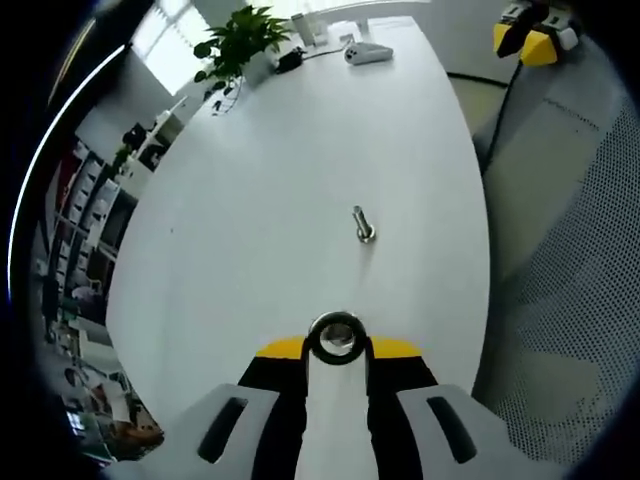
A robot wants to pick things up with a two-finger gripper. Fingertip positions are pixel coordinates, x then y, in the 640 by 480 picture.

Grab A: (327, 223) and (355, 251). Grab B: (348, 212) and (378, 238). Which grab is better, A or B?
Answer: B

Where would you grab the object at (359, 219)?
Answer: [[345, 212], [383, 238]]

